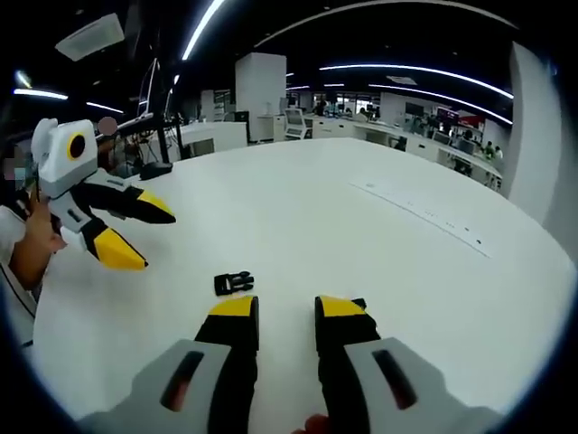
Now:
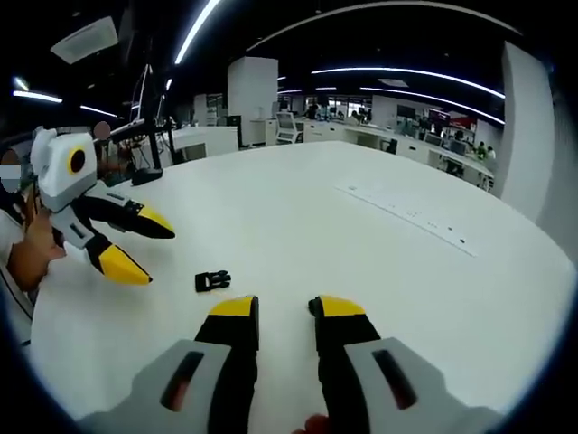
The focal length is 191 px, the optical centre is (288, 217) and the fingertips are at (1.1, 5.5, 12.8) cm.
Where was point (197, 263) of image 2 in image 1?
[202, 257]
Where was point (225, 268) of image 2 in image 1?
[245, 268]
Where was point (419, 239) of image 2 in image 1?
[438, 238]
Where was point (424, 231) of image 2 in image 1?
[443, 230]
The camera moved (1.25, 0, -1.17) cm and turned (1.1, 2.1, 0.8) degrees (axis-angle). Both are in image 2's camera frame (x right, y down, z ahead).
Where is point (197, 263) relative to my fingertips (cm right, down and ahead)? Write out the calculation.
Match in image 1: (202, 257)
Lens distortion: small
Corrected for the turn = (202, 257) rotated by (-1.1, -2.1, -0.8) degrees = (194, 263)
Parallax in x = 194 - 197 = -3 px, too small to triangulate
Depth by eye ≈ 17.4 cm
Right of the camera ≈ -9.3 cm
Down from the camera ≈ 4.7 cm
Offset = (right, down, depth) - fingertips = (-9.3, 4.7, 17.4) - (1.1, 5.5, 12.8) = (-10.4, -0.8, 4.6) cm
Would closing now pinch that exact spot? no
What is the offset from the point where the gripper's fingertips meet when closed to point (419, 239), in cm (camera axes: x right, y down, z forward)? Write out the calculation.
Match in image 1: (438, 238)
Lens distortion: too large to triangulate
Depth by eye ≈ 20.7 cm
Right of the camera ≈ 17.3 cm
Down from the camera ≈ 2.9 cm
Offset = (right, down, depth) - fingertips = (17.3, 2.9, 20.7) - (1.1, 5.5, 12.8) = (16.2, -2.6, 7.9) cm
Would closing now pinch that exact spot? no
